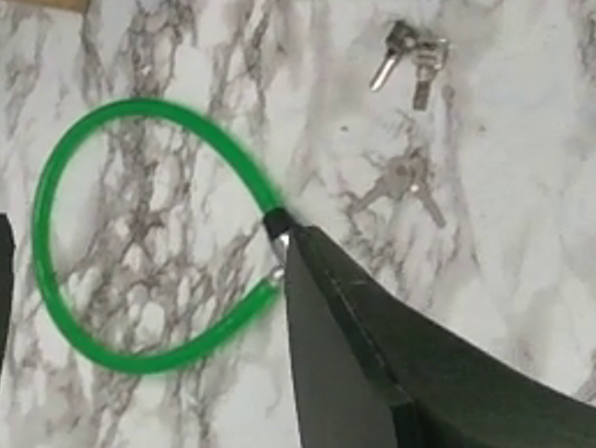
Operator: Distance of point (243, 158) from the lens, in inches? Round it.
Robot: 22 in
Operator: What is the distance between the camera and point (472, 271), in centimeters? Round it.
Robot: 49 cm
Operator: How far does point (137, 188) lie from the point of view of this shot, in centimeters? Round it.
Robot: 62 cm
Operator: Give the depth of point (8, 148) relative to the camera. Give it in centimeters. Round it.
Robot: 70 cm
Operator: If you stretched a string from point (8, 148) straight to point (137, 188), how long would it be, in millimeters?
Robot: 148 mm
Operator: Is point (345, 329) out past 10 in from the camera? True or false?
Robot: False
